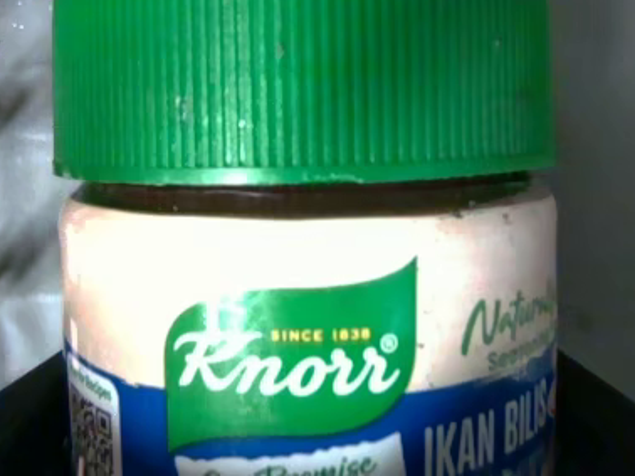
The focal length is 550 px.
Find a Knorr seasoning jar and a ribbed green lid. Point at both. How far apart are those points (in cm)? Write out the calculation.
Knorr seasoning jar: at (306, 121), depth: about 5.6 cm
Ribbed green lid: at (279, 58), depth: about 5.5 cm
Difference in the image plane: about 0.7 cm
Depth difference = 5.6 - 5.5 = 0.1 cm
Distance = sqrt(difference in the image plane^2 + depth difference^2) = sqrt(0.7^2 + 0.1^2) = 0.7 cm
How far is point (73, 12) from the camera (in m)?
0.07
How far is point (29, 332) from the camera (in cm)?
12.8
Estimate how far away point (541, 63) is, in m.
0.07
